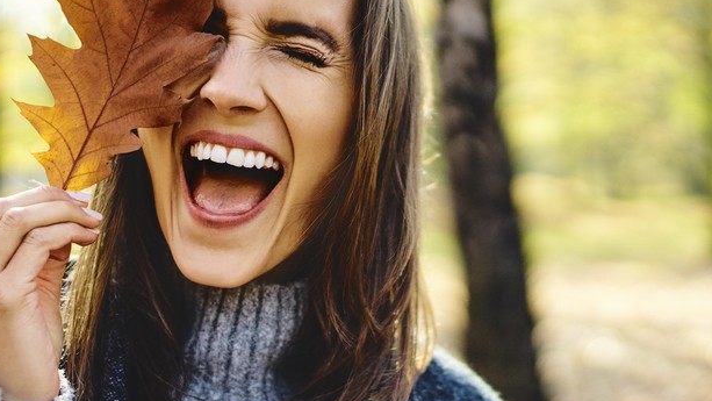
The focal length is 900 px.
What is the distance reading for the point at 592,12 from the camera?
64.1 ft

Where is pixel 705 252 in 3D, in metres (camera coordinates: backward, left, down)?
(-20.12, -7.98, 1.19)

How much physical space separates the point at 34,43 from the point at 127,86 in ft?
0.44

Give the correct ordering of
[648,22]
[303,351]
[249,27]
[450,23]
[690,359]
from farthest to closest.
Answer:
1. [648,22]
2. [690,359]
3. [450,23]
4. [303,351]
5. [249,27]

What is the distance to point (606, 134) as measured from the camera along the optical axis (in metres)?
30.0

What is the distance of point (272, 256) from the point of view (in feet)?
5.07

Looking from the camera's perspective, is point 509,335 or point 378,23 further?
point 509,335

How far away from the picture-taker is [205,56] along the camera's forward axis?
51.2 inches

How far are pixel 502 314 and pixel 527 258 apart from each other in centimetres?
41

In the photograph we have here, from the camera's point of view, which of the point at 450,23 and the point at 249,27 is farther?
the point at 450,23

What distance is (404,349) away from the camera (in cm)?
166

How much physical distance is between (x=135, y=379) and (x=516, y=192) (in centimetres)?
421

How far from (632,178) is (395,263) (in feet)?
125

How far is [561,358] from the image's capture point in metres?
10.3

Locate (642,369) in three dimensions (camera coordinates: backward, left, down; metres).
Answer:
(-9.60, -3.14, 1.84)

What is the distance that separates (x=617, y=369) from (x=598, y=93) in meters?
14.3

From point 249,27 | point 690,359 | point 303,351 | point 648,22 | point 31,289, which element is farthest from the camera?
point 648,22

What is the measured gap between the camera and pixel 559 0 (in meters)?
21.7

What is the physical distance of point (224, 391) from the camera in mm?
1590

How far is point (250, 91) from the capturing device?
137cm

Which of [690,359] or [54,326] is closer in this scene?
[54,326]

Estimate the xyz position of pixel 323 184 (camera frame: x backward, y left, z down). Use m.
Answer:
(-1.53, 0.05, -0.03)

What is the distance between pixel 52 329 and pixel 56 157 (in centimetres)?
23
